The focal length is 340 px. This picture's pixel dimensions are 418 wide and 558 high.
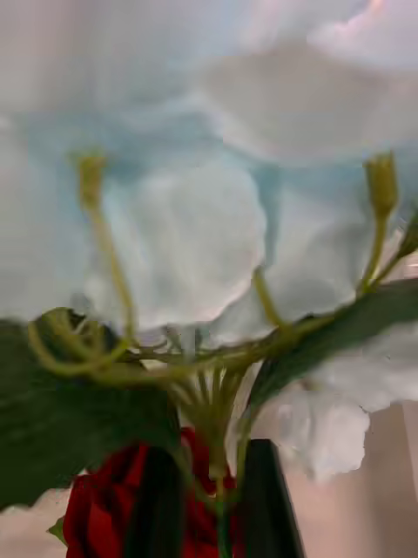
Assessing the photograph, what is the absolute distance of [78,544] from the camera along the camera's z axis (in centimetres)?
14.2

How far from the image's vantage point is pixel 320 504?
16.7 centimetres

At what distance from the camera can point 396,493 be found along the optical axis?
162mm

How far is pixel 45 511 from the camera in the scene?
195 mm

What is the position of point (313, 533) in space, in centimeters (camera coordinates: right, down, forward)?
(5.4, 12.4, 16.6)

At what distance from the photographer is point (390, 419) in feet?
0.54

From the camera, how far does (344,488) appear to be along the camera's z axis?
166mm

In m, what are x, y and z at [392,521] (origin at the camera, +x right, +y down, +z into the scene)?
(0.089, 0.114, 0.160)

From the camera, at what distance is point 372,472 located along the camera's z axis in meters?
0.17

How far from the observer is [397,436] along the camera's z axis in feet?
0.54

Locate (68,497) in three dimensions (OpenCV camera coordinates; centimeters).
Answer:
(-7.8, 12.4, 19.3)

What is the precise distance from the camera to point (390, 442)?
0.541 ft
